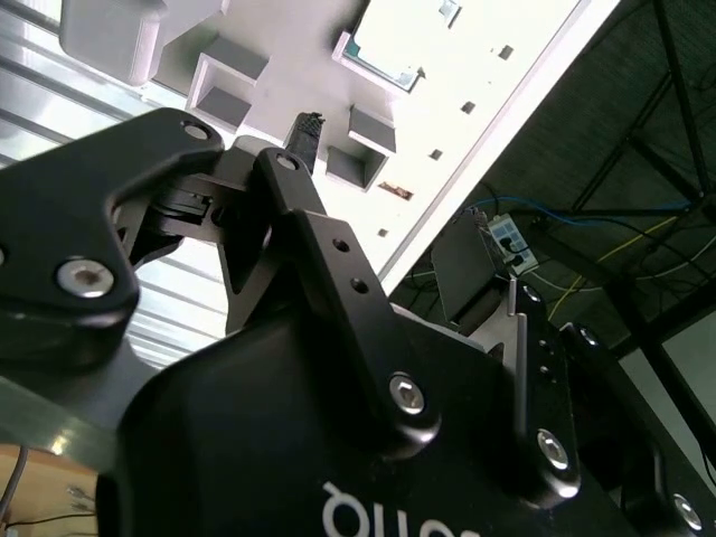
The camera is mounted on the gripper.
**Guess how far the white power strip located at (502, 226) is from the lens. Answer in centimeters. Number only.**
132.4

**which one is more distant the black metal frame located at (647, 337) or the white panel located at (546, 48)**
black metal frame

